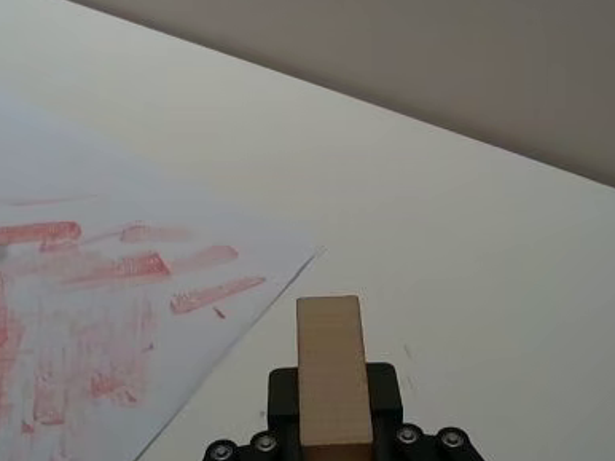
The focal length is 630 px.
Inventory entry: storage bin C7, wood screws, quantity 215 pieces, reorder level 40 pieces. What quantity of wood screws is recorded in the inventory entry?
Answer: The recorded quantity of wood screws is 215 pieces.
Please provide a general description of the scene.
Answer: A black gripper at the bottom of the view holds a rectangular block above a pale, flat surface. To the left lies a sheet of paper covered with smeared marks. The edge of the surface runs diagonally across the upper part of the photo.
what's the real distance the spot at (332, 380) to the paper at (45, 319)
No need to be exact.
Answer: 14 centimetres.
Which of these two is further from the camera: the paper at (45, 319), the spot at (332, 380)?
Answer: The paper.
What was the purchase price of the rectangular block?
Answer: The purchase price of the block cannot be determined from the photo.
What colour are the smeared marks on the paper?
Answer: Pale red.
